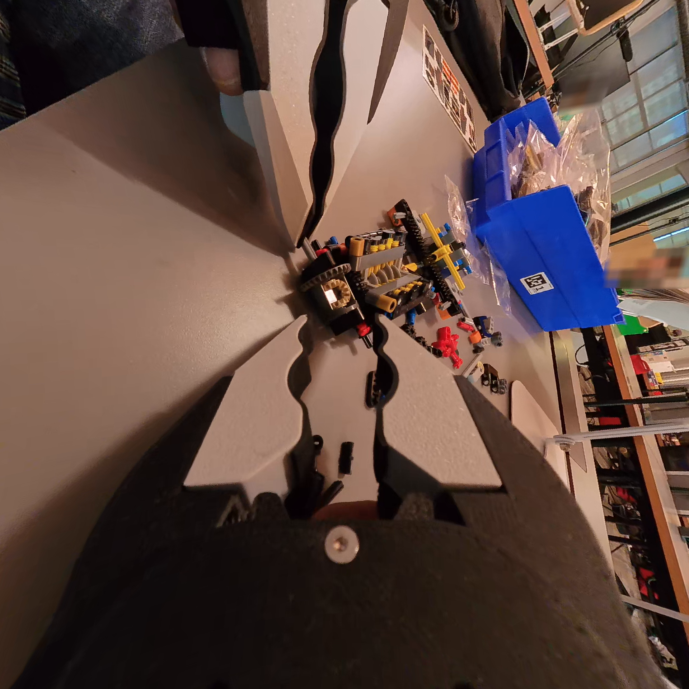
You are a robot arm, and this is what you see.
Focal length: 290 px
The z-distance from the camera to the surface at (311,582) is 4.5 centimetres.
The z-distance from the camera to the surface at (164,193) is 12.2 centimetres.
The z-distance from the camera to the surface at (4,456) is 7.7 centimetres.
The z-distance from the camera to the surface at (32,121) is 9.8 centimetres.
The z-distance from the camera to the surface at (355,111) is 13.3 centimetres.
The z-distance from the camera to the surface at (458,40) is 56.0 centimetres.
